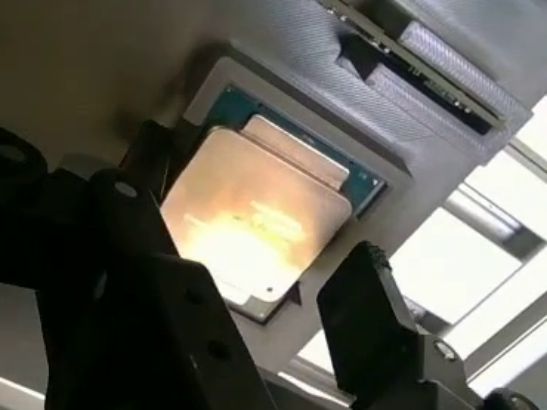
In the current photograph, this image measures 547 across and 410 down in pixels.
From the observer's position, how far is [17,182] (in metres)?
0.095

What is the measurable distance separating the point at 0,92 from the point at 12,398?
116 mm

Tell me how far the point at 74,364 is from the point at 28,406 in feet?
0.435

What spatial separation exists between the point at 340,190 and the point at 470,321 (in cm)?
8.3

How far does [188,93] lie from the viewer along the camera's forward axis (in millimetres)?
143

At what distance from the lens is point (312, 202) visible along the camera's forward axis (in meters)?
0.144

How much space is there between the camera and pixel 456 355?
123 mm

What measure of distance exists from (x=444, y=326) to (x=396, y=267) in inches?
1.28

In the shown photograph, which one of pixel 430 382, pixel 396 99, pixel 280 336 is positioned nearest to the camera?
pixel 430 382

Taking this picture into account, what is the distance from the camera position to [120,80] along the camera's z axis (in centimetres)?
14.0

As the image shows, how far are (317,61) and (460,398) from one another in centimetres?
8.2

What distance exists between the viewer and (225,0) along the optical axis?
0.134 meters

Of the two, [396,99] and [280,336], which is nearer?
[396,99]

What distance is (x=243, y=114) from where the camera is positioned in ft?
0.444

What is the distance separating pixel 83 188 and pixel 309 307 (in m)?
0.090

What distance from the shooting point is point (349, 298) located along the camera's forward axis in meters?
0.146

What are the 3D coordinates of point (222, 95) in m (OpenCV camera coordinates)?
(-0.012, -0.025, 0.133)

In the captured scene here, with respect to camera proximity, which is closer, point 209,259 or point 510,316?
point 209,259

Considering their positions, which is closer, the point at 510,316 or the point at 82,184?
the point at 82,184

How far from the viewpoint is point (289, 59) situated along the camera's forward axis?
5.57 inches

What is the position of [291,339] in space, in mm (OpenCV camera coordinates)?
(6, 43, 184)

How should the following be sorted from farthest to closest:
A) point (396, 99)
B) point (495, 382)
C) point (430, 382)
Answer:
point (495, 382), point (396, 99), point (430, 382)

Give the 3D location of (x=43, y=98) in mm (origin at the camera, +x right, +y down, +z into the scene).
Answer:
(-56, -26, 141)
